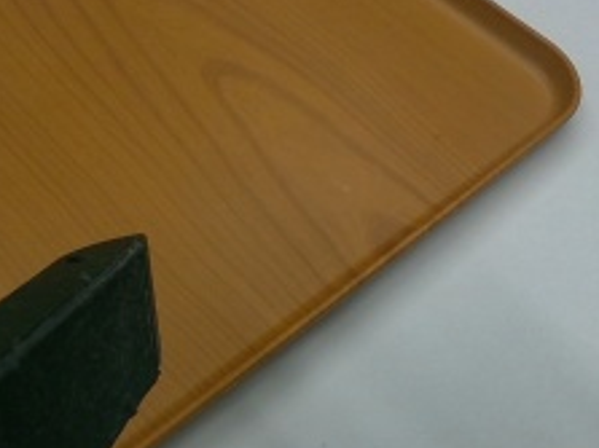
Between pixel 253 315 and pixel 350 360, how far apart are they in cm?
3.3

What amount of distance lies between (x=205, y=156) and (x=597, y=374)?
6.08 inches

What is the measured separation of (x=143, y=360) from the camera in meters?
0.090

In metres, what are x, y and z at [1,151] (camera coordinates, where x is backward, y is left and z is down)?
(-0.220, 0.103, -0.025)

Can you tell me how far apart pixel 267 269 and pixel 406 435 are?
2.68 inches

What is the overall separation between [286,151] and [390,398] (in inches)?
3.88

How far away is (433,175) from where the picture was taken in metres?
0.217

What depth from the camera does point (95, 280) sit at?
78mm

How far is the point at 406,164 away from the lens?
0.721 feet

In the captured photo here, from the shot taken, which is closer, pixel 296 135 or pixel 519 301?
pixel 519 301

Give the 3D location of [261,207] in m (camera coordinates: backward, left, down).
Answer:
(-0.208, 0.012, -0.006)

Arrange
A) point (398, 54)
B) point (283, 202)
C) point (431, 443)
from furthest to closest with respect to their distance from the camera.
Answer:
point (398, 54) > point (283, 202) > point (431, 443)

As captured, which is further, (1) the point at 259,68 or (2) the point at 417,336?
(1) the point at 259,68

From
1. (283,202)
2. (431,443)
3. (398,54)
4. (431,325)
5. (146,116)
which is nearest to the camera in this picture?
(431,443)

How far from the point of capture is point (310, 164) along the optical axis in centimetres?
21.9

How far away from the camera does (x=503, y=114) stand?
0.236 metres

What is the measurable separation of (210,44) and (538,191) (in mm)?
149

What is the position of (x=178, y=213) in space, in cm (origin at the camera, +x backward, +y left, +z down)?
(-20.6, 4.0, -0.4)

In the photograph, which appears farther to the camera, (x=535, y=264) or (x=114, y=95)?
(x=114, y=95)

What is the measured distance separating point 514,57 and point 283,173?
12.4cm

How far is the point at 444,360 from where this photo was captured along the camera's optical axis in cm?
18.0

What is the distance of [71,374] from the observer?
7.3 cm

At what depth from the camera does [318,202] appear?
0.210 m
